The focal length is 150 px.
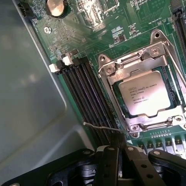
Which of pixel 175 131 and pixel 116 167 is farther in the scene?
pixel 175 131

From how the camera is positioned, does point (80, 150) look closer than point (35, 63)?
Yes

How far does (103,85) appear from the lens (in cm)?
16.7

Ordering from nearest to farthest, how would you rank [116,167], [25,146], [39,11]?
1. [116,167]
2. [25,146]
3. [39,11]

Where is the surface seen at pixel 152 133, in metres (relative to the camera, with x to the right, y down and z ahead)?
(0.066, 0.046, 0.164)

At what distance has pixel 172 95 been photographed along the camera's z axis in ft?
0.453

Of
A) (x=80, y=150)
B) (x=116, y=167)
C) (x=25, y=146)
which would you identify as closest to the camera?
(x=116, y=167)

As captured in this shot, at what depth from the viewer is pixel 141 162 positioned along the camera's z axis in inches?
3.35

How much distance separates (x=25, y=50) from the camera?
0.535 ft

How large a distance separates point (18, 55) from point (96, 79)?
0.266 feet

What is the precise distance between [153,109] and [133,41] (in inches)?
2.68

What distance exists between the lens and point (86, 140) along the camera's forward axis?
20.5cm

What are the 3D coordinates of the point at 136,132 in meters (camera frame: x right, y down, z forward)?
(0.049, 0.044, 0.168)

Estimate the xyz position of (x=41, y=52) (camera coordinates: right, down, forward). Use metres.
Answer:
(-0.059, -0.046, 0.179)

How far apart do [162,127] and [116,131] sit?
54 mm

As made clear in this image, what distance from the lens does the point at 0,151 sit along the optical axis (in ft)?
0.382

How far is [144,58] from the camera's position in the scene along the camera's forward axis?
0.452ft

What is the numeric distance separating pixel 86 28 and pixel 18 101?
94 mm

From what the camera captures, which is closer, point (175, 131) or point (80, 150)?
point (80, 150)

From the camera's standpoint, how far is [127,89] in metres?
0.150

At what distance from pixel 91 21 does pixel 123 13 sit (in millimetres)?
32

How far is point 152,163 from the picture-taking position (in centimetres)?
9.5

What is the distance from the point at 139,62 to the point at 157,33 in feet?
0.096
